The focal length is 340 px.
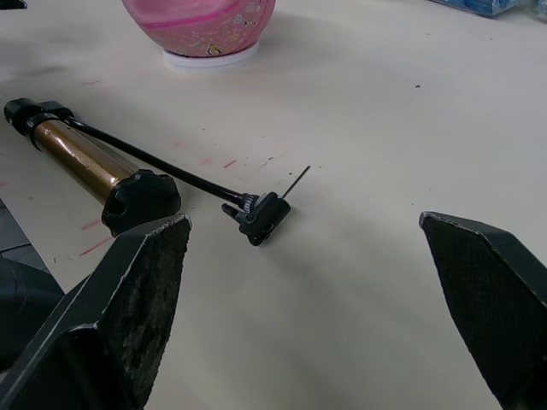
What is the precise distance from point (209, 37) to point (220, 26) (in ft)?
0.056

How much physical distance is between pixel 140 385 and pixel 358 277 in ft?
0.408

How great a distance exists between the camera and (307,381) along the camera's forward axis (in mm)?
125

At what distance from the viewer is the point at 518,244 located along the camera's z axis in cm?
7.1

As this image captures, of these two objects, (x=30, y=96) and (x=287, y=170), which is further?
(x=30, y=96)

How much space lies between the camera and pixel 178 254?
0.303 feet

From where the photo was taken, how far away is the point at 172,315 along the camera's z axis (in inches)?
3.29

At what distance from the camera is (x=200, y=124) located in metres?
0.290

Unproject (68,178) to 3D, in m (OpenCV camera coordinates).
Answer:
(-0.150, -0.017, 0.246)

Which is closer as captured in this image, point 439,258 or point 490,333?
point 490,333

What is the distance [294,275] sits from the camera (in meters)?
0.175

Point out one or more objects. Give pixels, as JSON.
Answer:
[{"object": "needle", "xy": [297, 180]}]

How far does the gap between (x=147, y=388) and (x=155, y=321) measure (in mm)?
13

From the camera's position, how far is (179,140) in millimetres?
271

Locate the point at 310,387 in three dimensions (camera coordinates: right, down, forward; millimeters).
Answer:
(13, 68, 122)

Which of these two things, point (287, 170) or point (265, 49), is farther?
point (265, 49)

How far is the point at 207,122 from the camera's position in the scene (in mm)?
291

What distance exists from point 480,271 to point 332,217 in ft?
0.428
